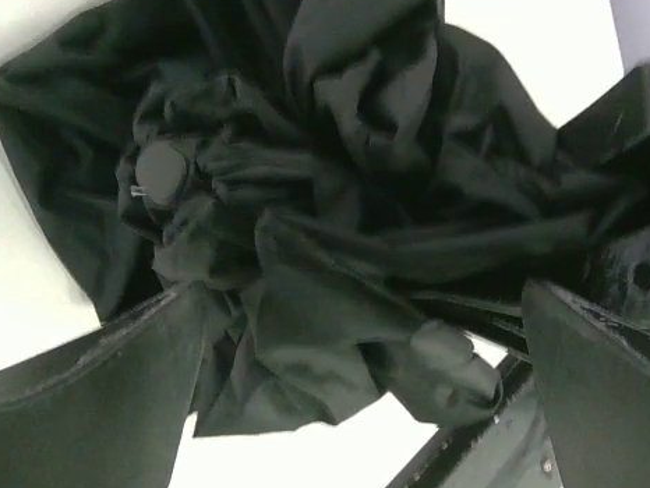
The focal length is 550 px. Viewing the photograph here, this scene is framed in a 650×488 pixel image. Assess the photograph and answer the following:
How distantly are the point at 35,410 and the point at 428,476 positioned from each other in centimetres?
35.2

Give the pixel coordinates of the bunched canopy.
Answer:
(338, 142)

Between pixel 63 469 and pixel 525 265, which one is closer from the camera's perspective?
pixel 63 469

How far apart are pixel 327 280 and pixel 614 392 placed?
0.080m

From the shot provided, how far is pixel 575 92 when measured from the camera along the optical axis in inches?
20.80

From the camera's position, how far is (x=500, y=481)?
0.427m

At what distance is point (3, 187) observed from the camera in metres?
0.227

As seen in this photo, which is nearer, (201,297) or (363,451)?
(201,297)

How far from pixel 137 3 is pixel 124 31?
1.2cm

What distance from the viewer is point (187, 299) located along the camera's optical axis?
13.7 centimetres

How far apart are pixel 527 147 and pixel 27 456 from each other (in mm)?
136

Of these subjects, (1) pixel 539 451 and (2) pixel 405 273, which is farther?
(1) pixel 539 451

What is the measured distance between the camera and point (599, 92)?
56.3cm

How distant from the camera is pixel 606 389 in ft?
0.305

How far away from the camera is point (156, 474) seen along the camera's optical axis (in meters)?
0.118

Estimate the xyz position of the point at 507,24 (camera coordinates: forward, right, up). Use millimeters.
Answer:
(453, 157, 191)

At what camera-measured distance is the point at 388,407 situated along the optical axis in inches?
14.11

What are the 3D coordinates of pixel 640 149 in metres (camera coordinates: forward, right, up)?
(0.131, 0.080, 0.024)
